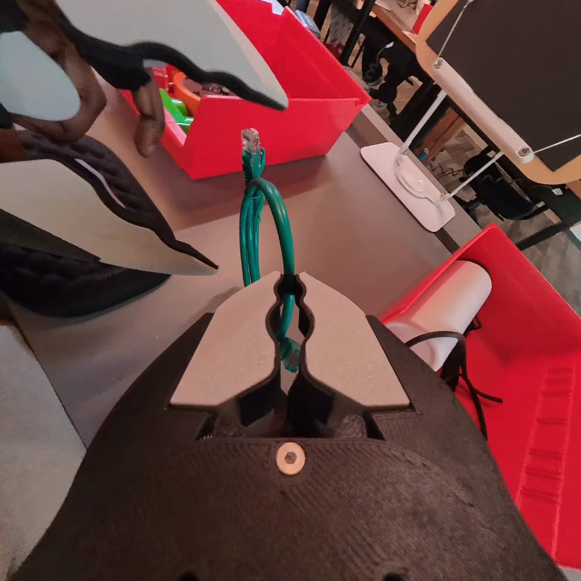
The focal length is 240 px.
How much greater is the camera distance to the spot at pixel <356, 160> than to the spot at pixel <488, 369> in cm? 11.8
What's the range from the camera to the spot at pixel <302, 351> in cm? 7.9
Give the depth of the spot at pixel <50, 293> relative to the camera. Give it in cm. 17.7
Quick one: depth of the spot at pixel <290, 285> in cm? 13.5
What's the depth of the spot at pixel <541, 306> in this frame in cm? 33.9
